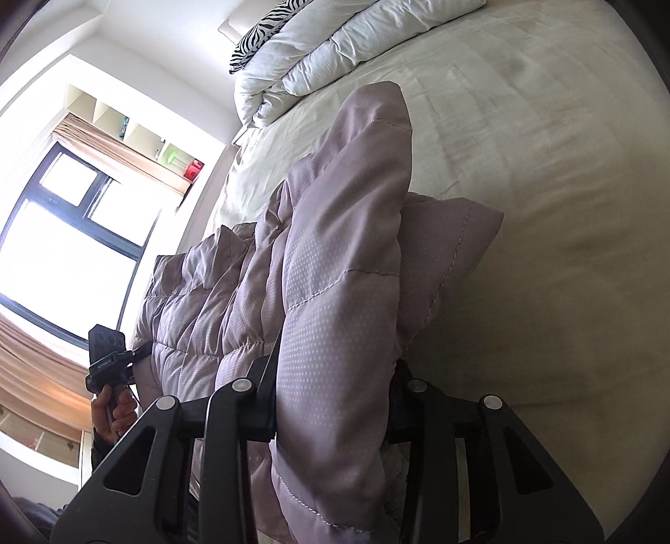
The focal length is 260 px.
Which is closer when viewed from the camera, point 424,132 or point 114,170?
point 424,132

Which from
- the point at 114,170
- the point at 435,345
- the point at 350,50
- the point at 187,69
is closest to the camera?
the point at 435,345

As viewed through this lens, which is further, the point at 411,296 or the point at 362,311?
the point at 411,296

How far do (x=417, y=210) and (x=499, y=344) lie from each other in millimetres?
96

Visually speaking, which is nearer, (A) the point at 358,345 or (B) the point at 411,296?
(A) the point at 358,345

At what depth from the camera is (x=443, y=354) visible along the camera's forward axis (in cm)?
14.7

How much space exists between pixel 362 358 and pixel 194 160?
93.57 inches

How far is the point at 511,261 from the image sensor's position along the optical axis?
0.136 meters

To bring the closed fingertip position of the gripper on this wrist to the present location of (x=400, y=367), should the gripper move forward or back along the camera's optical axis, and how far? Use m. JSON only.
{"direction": "back", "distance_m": 0.040}

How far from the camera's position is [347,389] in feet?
0.210

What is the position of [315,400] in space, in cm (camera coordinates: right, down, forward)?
(-0.3, 3.8, 6.6)

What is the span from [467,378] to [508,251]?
3.37 inches

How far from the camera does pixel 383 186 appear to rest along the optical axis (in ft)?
0.290

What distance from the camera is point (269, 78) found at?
640mm

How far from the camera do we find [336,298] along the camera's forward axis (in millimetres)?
75

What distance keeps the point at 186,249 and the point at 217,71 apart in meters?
1.381

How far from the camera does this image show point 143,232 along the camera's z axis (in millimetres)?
1913

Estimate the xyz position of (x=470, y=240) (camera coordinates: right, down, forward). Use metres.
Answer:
(0.061, -0.011, 0.097)

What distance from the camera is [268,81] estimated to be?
25.81 inches

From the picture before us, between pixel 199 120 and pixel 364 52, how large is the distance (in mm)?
1567

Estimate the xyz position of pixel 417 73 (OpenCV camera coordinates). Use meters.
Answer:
(0.163, -0.351, 0.345)

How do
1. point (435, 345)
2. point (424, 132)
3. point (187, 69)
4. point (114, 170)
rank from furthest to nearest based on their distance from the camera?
point (114, 170) > point (187, 69) > point (424, 132) > point (435, 345)

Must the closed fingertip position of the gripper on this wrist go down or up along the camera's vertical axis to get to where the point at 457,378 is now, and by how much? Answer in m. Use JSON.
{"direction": "down", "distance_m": 0.032}

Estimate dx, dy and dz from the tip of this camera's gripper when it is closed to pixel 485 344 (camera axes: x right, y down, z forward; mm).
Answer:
(95, 10, 1)

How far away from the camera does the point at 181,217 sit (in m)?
1.687

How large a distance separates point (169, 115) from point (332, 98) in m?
1.593

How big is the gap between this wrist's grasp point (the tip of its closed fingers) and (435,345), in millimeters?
75
